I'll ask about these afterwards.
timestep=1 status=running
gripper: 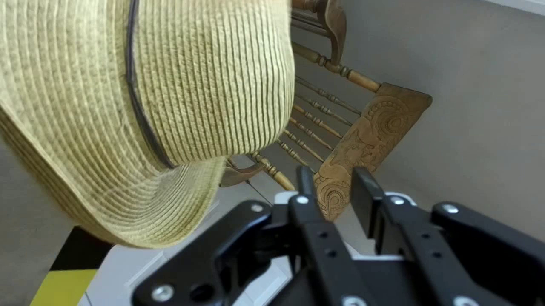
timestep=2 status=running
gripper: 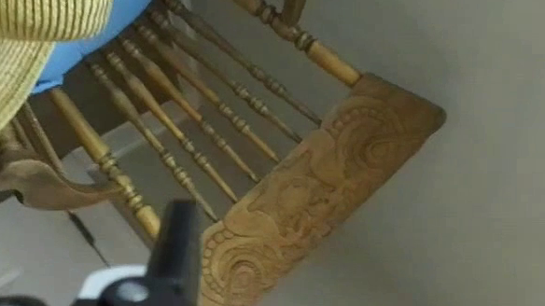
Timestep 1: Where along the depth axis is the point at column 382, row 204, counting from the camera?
Depth: 13.1cm.
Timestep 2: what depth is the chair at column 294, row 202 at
About 106.0cm from the camera.
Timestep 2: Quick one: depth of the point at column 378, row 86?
Estimated at 104.7cm.
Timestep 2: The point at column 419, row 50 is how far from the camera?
Around 106.6cm.
